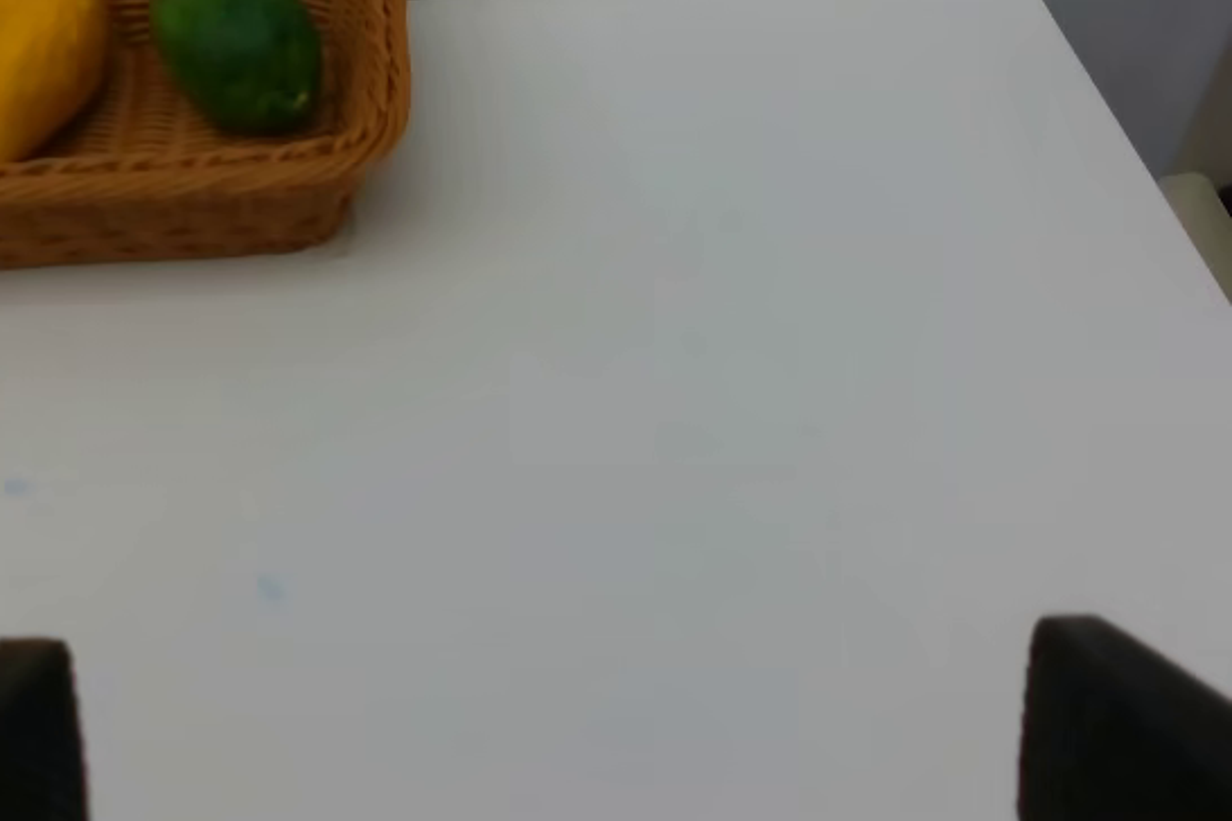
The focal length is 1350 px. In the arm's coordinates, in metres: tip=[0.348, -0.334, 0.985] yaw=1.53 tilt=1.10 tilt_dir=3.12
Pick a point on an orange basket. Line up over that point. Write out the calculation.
Orange basket: at (84, 217)
Where the gripper would land: below the image
Gap right in the image ≈ -0.170 m
Gap up in the image ≈ 0.319 m
Image right, in the arm's axes = (cos(yaw), sin(yaw)) = (cos(1.53), sin(1.53)) = (0.041, 0.999)
Image up, in the arm's axes = (-sin(yaw), cos(yaw)) = (-0.999, 0.041)
Move = gap right × image right + gap up × image up = -0.170 × (0.041, 0.999) + 0.319 × (-0.999, 0.041) = (-0.326, -0.157) m
Goal = tip + move = (0.348, -0.334) + (-0.326, -0.157) = (0.022, -0.491) m
Length of the move = √((-0.326)² + (-0.157)²) = 0.362 m
Lined up before moving (within 0.02 m)? 0.362 ≥ 0.02, so no
